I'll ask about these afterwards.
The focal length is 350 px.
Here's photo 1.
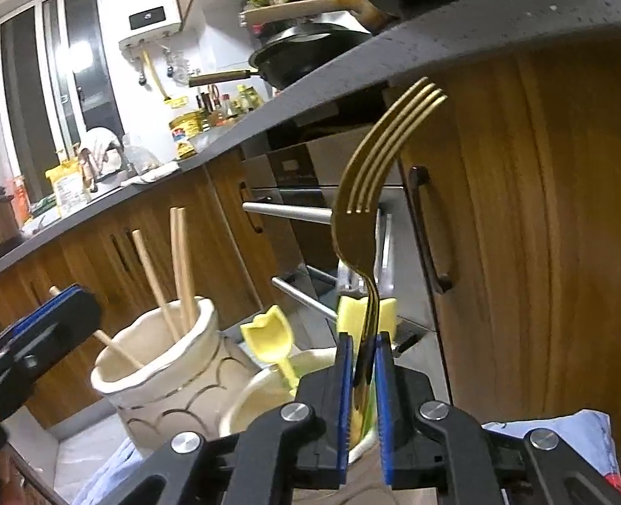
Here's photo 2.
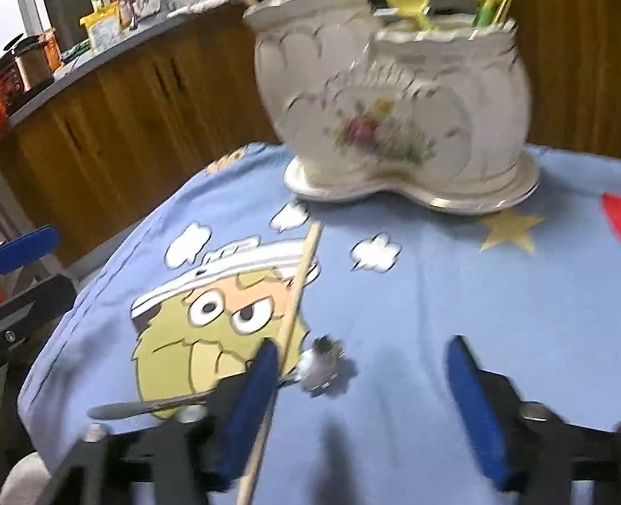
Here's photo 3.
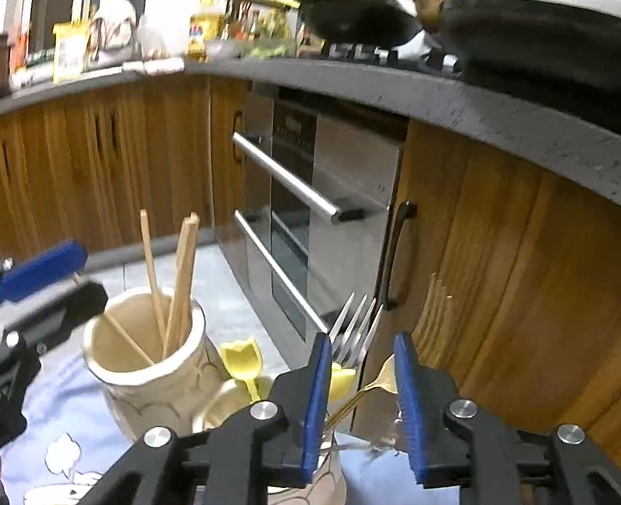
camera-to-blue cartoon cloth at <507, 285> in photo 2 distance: 6.3 inches.
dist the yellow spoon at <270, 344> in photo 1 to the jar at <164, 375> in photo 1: 2.1 inches.
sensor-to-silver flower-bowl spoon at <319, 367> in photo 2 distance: 6.1 inches.
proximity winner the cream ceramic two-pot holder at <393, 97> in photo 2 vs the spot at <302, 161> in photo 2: The cream ceramic two-pot holder at <393, 97> in photo 2.
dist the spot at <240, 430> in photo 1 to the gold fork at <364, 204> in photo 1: 4.5 inches.
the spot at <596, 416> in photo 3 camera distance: 7.9 inches.
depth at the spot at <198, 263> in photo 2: 10.2 inches.
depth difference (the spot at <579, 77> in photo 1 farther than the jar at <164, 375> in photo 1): 0.9 inches.
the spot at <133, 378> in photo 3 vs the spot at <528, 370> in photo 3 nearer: The spot at <133, 378> in photo 3.
